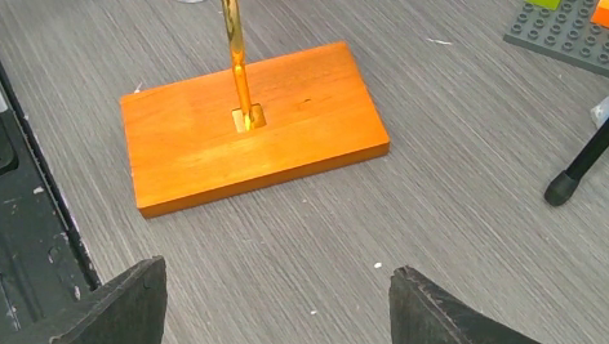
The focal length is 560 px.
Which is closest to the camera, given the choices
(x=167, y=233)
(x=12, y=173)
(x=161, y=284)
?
(x=161, y=284)

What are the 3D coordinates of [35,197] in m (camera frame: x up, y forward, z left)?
(-0.022, 0.469, 0.232)

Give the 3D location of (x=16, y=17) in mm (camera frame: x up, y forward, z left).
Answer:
(164, 591, 307)

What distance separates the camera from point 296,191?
0.466 m

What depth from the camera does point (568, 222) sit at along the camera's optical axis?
0.444 metres

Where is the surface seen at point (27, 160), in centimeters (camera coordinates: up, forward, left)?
(1.0, 49.1, 24.8)

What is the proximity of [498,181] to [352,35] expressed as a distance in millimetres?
203

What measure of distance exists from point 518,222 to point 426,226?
0.237 ft

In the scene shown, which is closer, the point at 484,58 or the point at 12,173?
the point at 12,173

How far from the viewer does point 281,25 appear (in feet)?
1.864

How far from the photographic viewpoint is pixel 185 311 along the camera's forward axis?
414 millimetres

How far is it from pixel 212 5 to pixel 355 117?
8.52 inches

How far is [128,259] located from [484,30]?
0.394 metres

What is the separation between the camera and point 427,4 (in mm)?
576

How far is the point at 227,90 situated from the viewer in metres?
0.499

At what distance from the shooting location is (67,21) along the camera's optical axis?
1.919 ft

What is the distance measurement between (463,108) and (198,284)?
27.7 cm

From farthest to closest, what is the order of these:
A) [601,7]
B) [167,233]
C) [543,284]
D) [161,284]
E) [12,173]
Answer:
1. [601,7]
2. [12,173]
3. [167,233]
4. [543,284]
5. [161,284]

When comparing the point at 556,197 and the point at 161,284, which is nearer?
the point at 161,284

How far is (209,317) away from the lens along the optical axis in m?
0.410

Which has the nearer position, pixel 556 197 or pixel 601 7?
pixel 556 197

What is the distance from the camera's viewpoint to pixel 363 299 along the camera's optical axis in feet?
1.362

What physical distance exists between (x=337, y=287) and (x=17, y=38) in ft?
1.389
